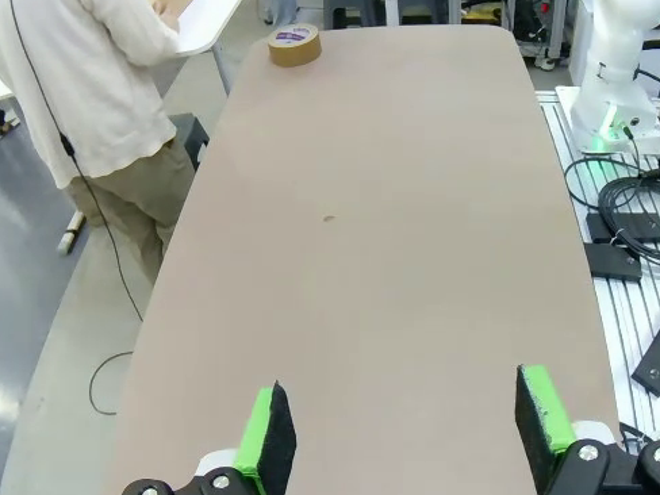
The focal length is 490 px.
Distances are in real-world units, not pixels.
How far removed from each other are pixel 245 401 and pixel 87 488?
1.201 metres

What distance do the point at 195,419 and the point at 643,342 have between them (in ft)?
2.177

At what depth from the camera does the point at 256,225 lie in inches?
28.19

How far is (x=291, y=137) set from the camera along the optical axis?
0.831 meters

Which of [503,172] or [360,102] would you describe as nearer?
[503,172]

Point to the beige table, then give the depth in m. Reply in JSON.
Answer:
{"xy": [373, 231], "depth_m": 0.677}

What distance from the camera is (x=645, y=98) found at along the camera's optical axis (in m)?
0.858

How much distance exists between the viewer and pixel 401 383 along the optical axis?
535 mm

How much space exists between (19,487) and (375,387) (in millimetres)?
1564

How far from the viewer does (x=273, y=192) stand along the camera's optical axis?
2.471 ft

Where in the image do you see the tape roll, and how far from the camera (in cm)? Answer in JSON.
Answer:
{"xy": [294, 45], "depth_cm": 95.5}

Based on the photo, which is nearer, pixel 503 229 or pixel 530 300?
pixel 530 300

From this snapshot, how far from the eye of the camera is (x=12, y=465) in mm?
1392

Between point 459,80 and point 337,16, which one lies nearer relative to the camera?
point 459,80

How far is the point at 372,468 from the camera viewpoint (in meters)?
0.480

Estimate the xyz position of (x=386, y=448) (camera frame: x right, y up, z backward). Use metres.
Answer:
(0.058, -0.214, -0.491)

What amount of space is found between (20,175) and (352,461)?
108.81 inches

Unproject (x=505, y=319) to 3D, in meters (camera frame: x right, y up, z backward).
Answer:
(0.211, -0.088, -0.562)

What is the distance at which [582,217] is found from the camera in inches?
32.17
